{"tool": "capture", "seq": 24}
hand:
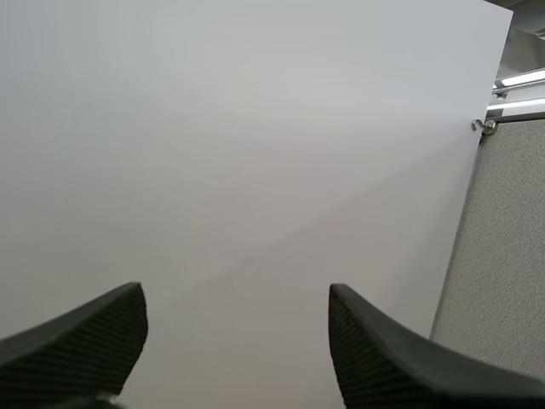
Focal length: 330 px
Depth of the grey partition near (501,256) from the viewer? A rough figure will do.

441 millimetres

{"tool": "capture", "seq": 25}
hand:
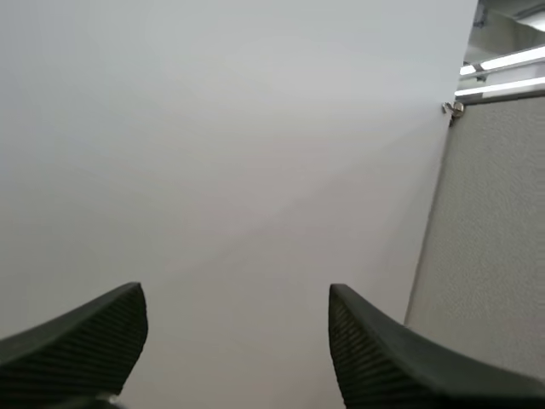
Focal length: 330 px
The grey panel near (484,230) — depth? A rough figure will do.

445 millimetres

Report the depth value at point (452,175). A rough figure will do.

514 millimetres

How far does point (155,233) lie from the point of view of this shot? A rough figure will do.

399 millimetres

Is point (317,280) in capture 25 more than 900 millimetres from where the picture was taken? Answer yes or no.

no

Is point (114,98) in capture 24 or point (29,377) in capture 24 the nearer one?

point (29,377) in capture 24

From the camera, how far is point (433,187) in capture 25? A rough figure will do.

537 millimetres

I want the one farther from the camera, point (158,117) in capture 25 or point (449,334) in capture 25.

point (449,334) in capture 25

